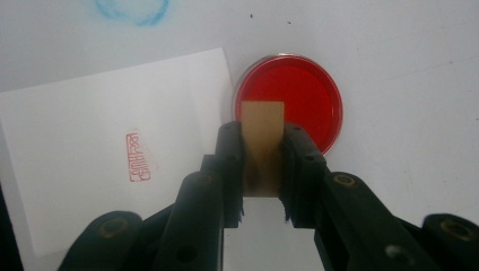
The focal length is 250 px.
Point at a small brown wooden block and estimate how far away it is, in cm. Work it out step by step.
Pixel: (261, 113)
Edges: (262, 102), (262, 195)
Apparent size = 195 - 102 = 93 px
Real size: about 3.6 cm
Distance = focal length * real size / apparent size = 250 * 3.6 / 93 = 9.7 cm
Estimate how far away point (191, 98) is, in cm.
17.0
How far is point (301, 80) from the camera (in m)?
0.170
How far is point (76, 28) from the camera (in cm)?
16.1
